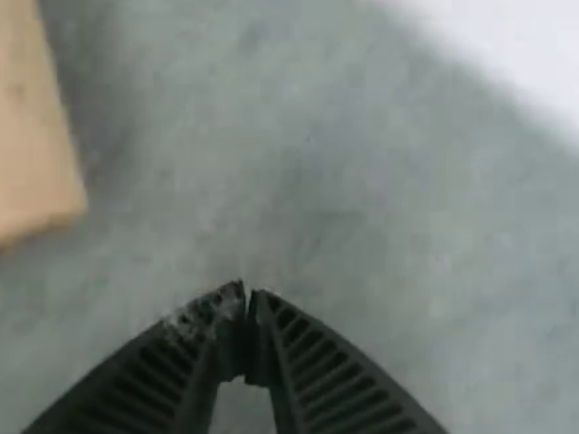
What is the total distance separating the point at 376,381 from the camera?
9.6 cm

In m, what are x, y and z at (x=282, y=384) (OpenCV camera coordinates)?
(-0.001, 0.027, 0.100)

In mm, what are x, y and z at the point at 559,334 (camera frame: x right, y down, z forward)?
(97, 42, 218)

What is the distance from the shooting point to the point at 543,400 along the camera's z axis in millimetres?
205

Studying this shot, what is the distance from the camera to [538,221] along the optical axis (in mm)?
228

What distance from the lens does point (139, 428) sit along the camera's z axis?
88 mm

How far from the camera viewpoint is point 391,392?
9.4 centimetres

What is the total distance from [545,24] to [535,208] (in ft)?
0.300

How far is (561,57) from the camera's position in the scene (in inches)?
10.64

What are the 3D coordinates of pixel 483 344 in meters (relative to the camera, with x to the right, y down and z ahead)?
(0.063, 0.041, 0.198)

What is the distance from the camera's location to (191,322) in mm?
110

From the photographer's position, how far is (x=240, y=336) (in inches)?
4.57

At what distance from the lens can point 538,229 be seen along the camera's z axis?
8.95 inches

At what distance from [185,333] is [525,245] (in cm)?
15.5

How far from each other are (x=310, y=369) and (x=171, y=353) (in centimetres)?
2.4
